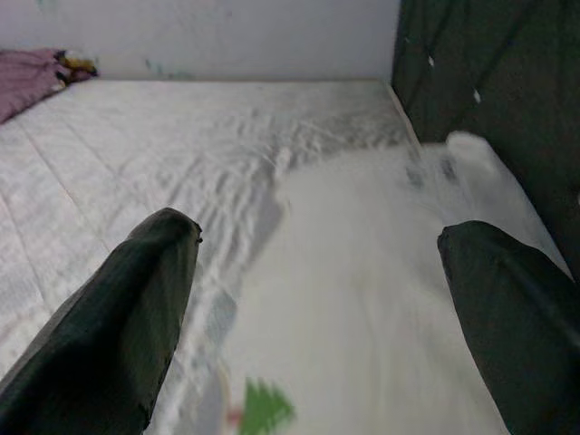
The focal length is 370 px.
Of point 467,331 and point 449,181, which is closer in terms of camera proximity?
point 467,331

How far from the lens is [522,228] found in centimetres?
34.5

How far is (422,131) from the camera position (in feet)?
2.71

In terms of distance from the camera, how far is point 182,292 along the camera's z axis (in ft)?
0.29

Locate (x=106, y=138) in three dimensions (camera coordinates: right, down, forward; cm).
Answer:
(-46.7, -19.5, 91.8)

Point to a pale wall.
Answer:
(199, 35)

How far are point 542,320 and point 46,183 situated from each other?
877mm

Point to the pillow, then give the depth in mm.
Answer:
(362, 298), 267 mm

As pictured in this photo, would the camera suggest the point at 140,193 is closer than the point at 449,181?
No

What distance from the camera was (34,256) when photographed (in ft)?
1.85

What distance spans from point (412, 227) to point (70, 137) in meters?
0.93

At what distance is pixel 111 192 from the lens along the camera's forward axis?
712 mm

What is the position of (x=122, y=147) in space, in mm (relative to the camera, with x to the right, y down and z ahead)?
(-405, -163, 874)

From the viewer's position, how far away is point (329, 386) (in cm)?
22.8

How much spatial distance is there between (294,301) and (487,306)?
0.20 metres

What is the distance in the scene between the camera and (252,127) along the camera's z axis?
954 millimetres

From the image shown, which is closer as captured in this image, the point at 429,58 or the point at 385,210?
the point at 385,210

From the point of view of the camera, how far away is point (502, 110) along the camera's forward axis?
18.90 inches

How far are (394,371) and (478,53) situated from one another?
20.81 inches
